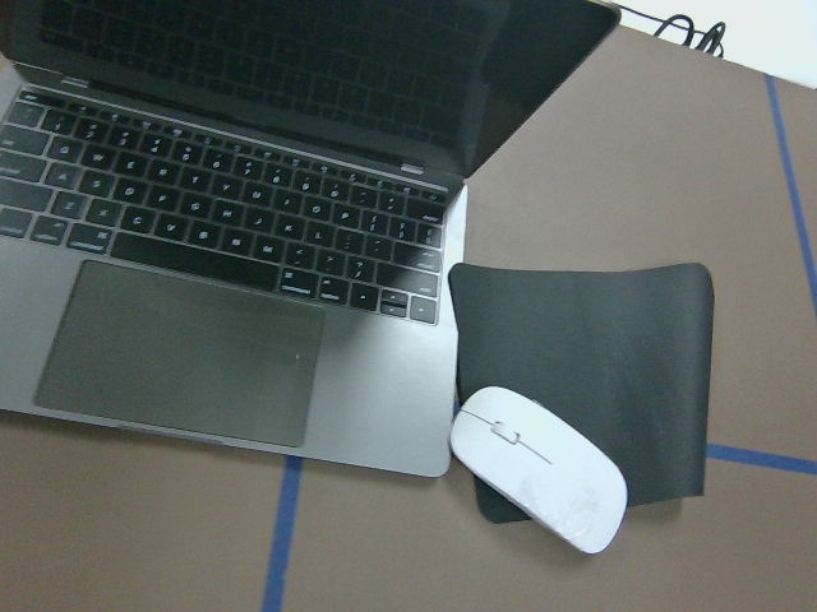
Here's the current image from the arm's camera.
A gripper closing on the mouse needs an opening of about 5.9 cm.
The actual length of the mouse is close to 11.5 cm.
